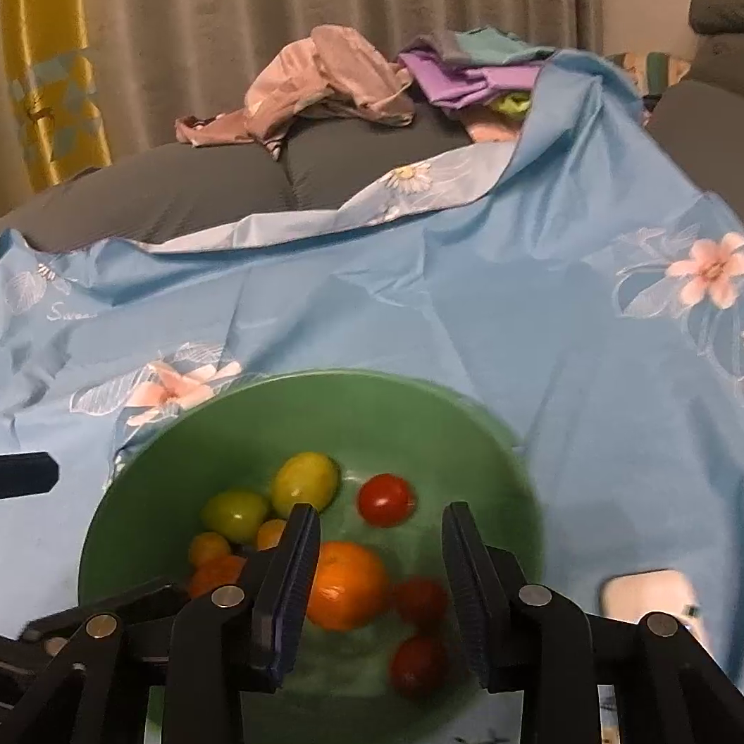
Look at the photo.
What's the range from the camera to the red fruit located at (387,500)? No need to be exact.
239 millimeters
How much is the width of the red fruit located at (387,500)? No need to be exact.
33 millimeters
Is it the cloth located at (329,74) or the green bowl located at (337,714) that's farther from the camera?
the cloth
